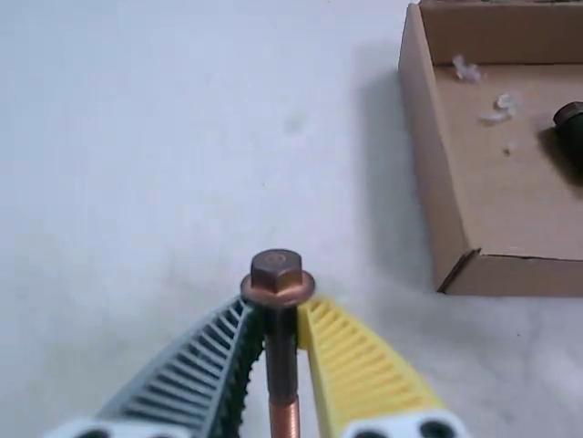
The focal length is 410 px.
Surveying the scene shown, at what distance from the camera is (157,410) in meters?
0.083

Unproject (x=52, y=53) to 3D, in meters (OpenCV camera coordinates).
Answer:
(-0.200, -0.139, 0.344)

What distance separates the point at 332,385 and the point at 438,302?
13.3cm

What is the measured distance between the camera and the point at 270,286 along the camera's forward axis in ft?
0.399

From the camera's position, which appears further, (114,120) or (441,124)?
(114,120)

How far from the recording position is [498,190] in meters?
0.237

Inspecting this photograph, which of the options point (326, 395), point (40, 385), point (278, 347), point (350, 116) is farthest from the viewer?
point (350, 116)

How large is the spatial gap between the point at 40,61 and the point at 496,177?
35.8 centimetres

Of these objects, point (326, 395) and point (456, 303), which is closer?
point (326, 395)

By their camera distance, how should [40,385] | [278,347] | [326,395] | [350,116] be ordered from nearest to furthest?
1. [326,395]
2. [278,347]
3. [40,385]
4. [350,116]

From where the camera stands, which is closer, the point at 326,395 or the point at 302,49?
the point at 326,395

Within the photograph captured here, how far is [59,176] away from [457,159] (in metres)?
0.256

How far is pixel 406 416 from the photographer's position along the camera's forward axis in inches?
3.14

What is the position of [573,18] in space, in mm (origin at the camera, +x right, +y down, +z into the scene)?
(181, -130, 262)

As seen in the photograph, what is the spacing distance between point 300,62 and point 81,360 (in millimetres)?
246

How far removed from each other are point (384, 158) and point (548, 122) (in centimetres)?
10.7

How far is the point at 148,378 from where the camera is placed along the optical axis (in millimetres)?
92

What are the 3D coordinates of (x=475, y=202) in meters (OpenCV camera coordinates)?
(0.104, -0.011, 0.234)

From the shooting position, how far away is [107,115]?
0.300 meters

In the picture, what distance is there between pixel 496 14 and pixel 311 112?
0.435 ft

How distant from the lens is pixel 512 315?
201 millimetres

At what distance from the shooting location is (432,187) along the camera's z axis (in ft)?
0.727

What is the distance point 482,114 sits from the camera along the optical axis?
0.880ft
